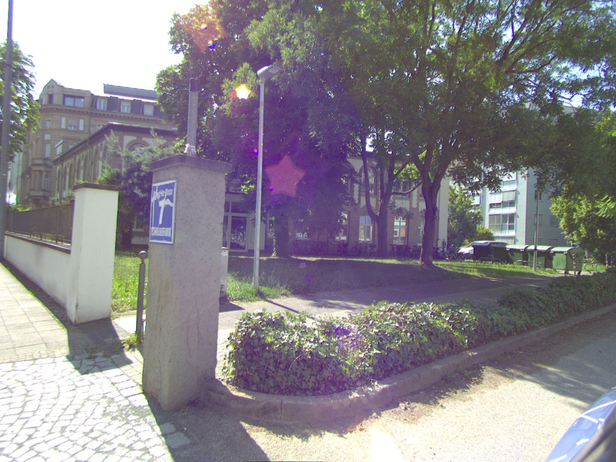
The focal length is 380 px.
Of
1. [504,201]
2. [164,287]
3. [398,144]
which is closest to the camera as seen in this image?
[164,287]

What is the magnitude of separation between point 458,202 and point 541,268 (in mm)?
26963

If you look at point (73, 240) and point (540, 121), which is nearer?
point (73, 240)

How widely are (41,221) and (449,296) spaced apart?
32.3 ft

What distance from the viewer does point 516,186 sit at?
53438mm

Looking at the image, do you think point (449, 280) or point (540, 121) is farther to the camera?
point (449, 280)

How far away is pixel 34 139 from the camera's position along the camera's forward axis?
4859 cm

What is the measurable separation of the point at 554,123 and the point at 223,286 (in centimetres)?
748

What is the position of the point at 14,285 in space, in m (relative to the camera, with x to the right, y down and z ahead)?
(-6.61, 1.18, 8.27)

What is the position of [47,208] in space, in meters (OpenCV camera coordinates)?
(-5.93, -0.50, 8.38)

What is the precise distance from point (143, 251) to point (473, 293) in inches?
611

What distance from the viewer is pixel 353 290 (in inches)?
372

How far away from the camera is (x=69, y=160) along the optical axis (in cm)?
3384

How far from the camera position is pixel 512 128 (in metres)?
7.92

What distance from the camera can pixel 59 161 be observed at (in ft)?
121

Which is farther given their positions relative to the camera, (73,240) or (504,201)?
(504,201)

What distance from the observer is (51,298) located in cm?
686

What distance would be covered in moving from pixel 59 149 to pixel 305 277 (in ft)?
125

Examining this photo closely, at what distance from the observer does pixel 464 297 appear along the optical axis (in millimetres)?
9058

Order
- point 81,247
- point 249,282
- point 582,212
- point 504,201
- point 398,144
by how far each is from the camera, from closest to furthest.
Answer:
point 81,247 < point 398,144 < point 249,282 < point 582,212 < point 504,201

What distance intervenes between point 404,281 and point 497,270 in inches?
304

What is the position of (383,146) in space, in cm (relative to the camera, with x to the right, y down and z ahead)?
(162, -175, 834)

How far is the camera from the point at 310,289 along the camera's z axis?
8909mm
